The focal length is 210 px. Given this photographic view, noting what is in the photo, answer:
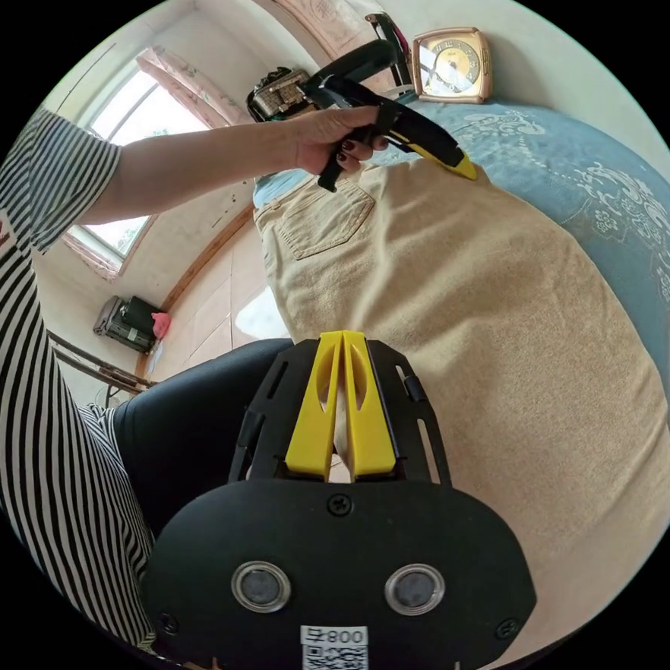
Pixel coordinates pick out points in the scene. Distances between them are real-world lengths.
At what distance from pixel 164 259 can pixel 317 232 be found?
3.744 m

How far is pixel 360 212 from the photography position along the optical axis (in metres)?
0.291

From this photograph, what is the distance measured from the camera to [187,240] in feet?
8.792

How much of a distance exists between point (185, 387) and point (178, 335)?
2.748m

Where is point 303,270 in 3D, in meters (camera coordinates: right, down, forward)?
(-0.043, -0.088, 0.284)

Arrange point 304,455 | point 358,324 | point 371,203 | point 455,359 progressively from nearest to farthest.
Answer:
point 304,455, point 455,359, point 358,324, point 371,203

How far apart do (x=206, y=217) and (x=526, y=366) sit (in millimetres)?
3708

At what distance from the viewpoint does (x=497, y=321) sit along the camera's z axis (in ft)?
0.481

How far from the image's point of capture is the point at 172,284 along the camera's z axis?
2976 mm

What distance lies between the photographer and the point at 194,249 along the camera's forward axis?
282.2 centimetres

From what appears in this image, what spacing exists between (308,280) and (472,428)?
24.0 cm

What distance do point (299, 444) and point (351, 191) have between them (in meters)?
0.389

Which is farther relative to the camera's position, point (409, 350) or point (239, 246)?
point (239, 246)

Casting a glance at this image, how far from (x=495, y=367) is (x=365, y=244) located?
20.8 centimetres

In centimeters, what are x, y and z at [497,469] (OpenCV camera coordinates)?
(11.1, 9.2, 10.2)

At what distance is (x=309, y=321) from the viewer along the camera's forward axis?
0.235 m

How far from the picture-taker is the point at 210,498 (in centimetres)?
4.1

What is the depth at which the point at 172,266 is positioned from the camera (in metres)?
2.802

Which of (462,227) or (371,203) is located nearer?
(462,227)

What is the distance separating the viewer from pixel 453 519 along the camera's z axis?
0.037 metres

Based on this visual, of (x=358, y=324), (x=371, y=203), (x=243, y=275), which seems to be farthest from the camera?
(x=243, y=275)

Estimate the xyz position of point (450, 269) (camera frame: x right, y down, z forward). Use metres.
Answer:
(0.114, -0.066, 0.189)

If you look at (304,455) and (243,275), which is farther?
(243,275)
